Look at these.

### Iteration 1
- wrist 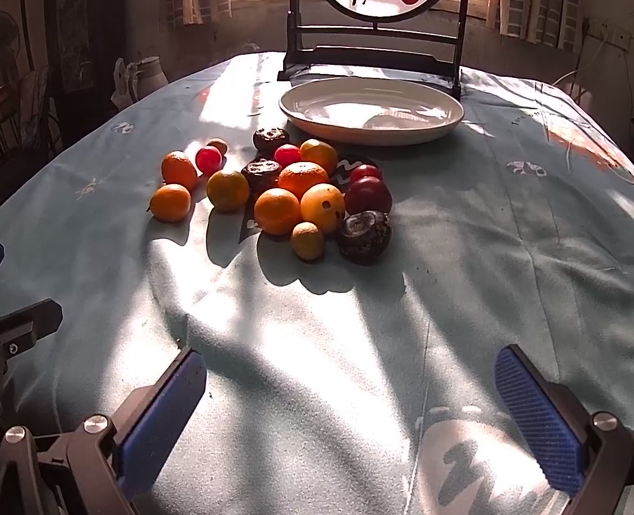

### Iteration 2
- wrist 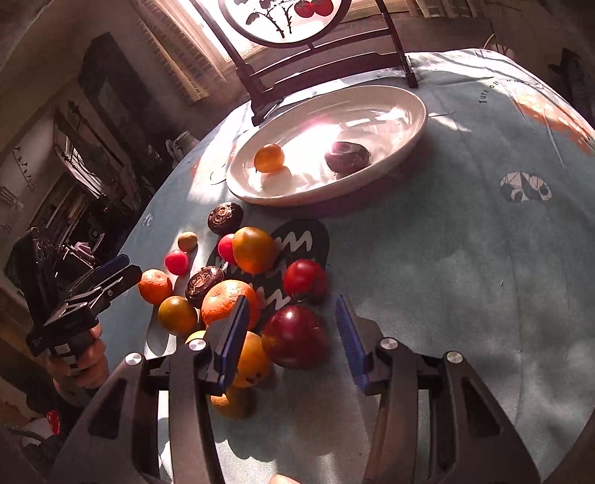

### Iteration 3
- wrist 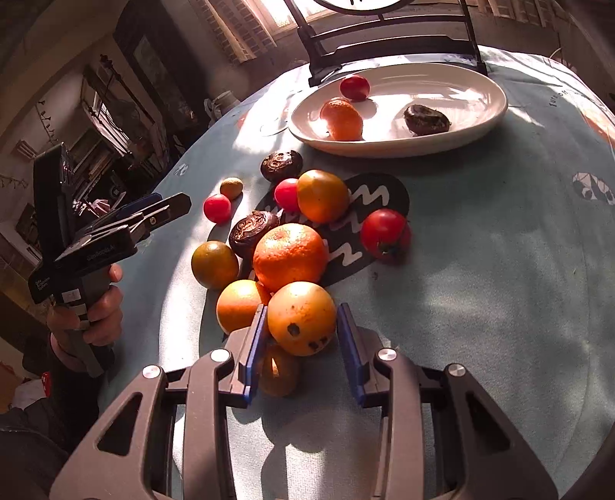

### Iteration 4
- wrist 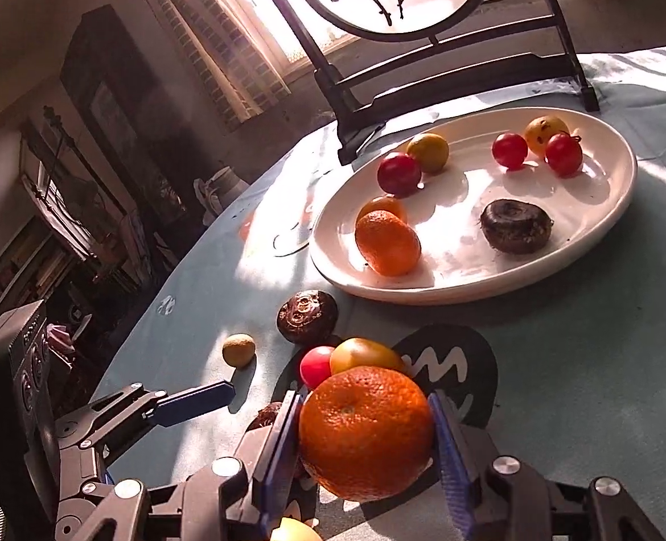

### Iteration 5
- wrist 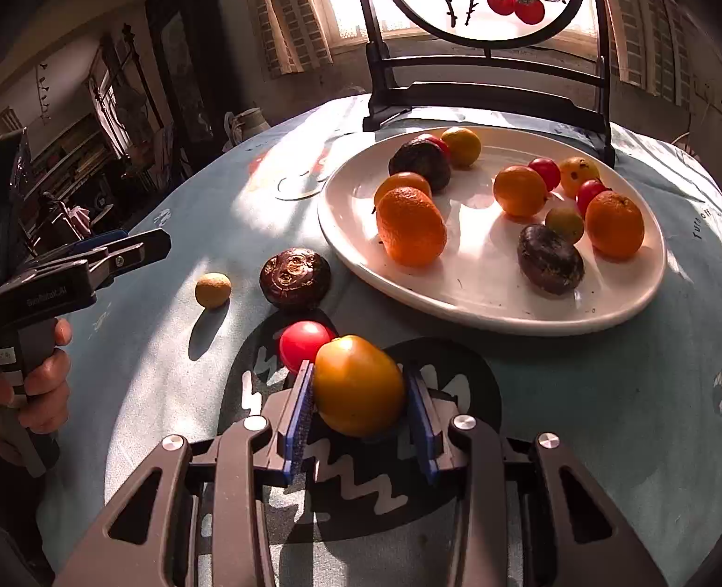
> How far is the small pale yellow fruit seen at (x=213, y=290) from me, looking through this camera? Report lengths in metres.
0.183 m
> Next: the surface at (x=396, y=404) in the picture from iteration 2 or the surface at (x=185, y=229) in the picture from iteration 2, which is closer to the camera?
The surface at (x=396, y=404) in the picture from iteration 2
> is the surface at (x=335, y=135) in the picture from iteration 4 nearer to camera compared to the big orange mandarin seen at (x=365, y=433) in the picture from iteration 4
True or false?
False
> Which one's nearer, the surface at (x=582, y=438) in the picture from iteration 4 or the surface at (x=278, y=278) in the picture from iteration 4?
The surface at (x=582, y=438) in the picture from iteration 4
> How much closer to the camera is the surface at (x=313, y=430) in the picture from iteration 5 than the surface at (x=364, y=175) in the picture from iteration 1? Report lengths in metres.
0.191 m
